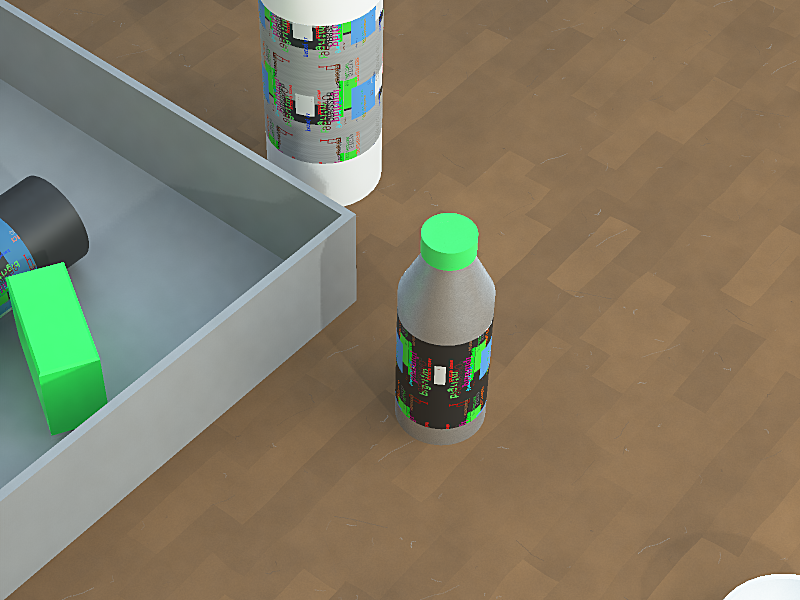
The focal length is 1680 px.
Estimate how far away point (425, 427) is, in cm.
95.8
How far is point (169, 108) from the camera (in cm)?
104.9
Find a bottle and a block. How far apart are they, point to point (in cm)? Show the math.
Bottle: pixel (444, 334), depth ≈ 89.7 cm
Block: pixel (57, 346), depth ≈ 93.7 cm
Difference across the image ≈ 21.5 cm
Depth difference = 93.7 - 89.7 = 4.0 cm
Distance = √(difference across the image² + depth difference²) = √(21.5² + 4.0²) = 21.9 cm
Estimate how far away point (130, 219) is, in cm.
108.4
